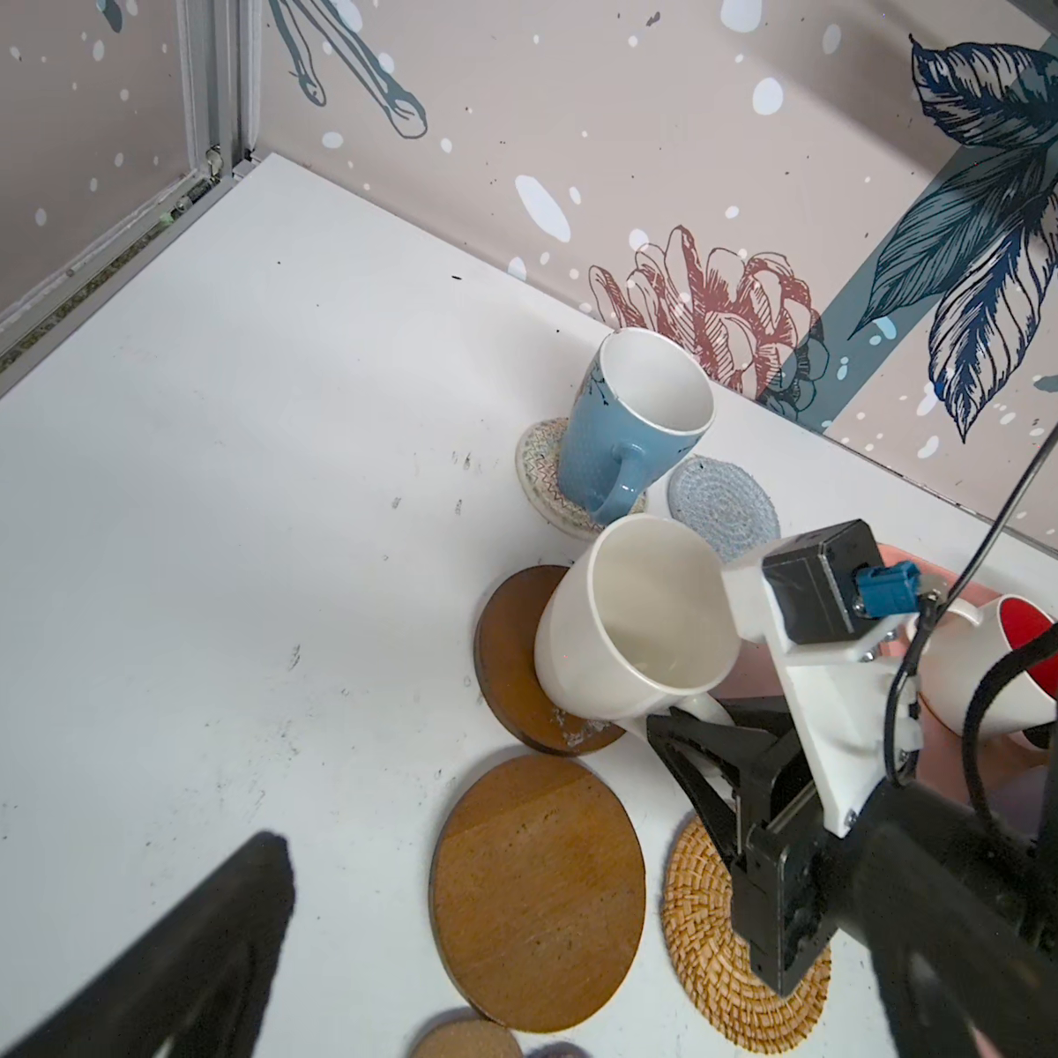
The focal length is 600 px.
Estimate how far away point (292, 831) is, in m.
0.265
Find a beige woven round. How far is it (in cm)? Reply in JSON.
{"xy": [765, 1023], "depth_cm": 29.9}
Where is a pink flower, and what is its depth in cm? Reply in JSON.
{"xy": [730, 306], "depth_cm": 57.9}
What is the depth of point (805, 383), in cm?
62.8
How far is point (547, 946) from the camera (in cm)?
27.3
